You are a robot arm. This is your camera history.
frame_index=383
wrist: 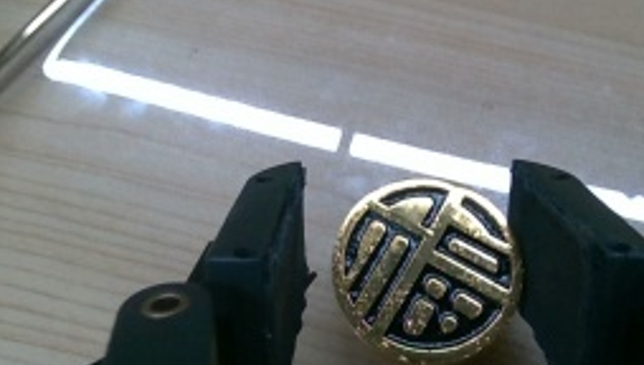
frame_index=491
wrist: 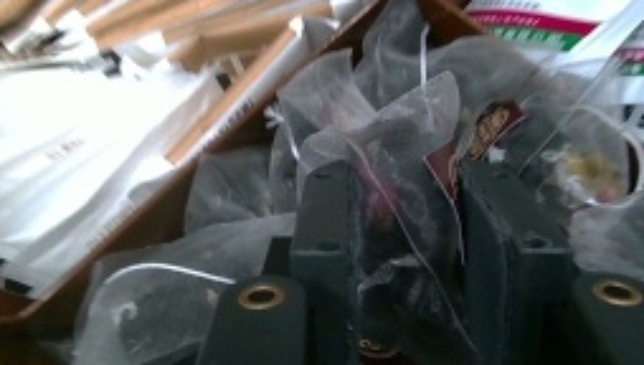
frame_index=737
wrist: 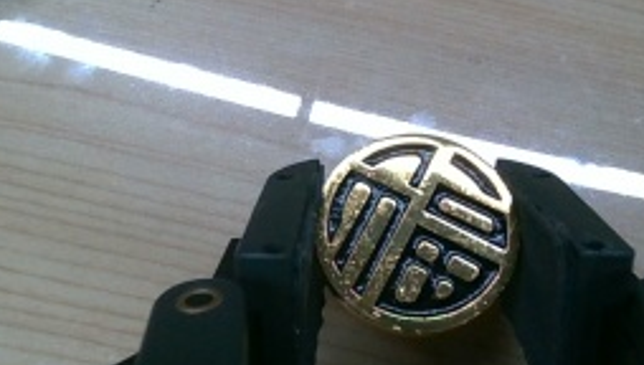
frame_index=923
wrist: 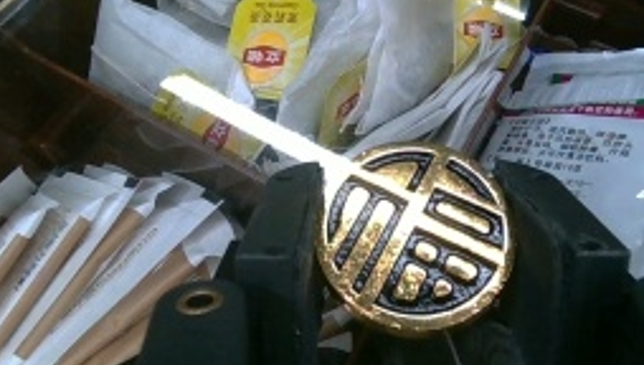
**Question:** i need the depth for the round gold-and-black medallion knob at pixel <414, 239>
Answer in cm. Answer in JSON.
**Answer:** {"value_cm": 8.6}

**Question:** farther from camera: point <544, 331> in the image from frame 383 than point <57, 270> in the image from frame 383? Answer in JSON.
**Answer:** {"value": false}

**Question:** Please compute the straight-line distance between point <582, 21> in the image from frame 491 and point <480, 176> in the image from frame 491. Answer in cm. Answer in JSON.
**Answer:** {"value_cm": 7.4}

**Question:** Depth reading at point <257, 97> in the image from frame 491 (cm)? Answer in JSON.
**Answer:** {"value_cm": 13.0}

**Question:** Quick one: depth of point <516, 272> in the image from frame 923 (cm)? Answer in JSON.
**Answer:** {"value_cm": 8.4}

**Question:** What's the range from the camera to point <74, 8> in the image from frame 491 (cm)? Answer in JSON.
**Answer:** {"value_cm": 16.6}

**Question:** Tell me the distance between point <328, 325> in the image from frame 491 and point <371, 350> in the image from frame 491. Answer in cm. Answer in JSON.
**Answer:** {"value_cm": 1.9}

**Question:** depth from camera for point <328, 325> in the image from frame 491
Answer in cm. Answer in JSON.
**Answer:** {"value_cm": 7.4}

